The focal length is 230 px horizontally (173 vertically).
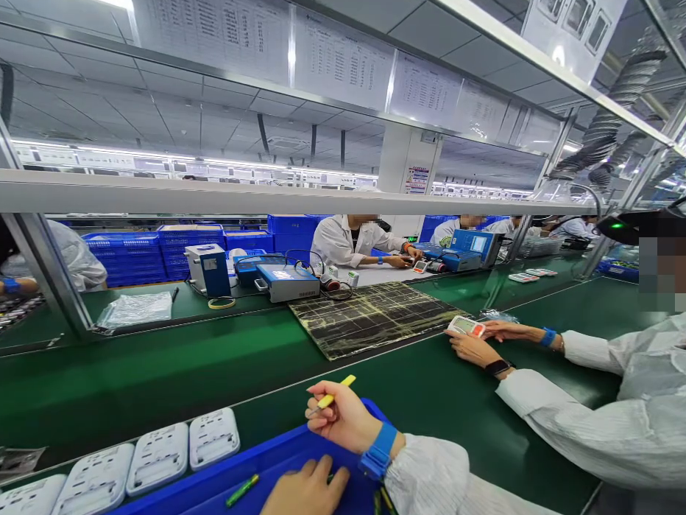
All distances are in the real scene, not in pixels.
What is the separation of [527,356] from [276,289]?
0.783 m

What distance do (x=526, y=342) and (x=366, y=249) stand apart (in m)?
0.926

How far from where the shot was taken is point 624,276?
1.778m

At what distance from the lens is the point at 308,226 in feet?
10.127

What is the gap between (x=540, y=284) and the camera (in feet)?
4.684

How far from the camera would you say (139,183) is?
0.259 meters

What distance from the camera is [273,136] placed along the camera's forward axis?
493.8cm

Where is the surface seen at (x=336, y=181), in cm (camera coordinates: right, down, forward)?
(-14.1, -191.9, 441.8)

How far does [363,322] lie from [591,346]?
0.575m

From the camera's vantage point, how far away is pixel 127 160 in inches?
126.67

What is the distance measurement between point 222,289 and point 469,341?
838 mm

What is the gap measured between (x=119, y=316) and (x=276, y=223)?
2327 mm

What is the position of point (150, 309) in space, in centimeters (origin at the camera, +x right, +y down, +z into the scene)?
(-62.8, 22.5, 71.7)

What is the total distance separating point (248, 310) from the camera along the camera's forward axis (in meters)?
0.803

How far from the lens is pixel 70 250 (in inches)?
31.82

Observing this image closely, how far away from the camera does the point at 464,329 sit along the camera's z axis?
68.4 cm

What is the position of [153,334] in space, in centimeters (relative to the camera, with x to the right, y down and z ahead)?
(-61.7, 33.0, 71.5)
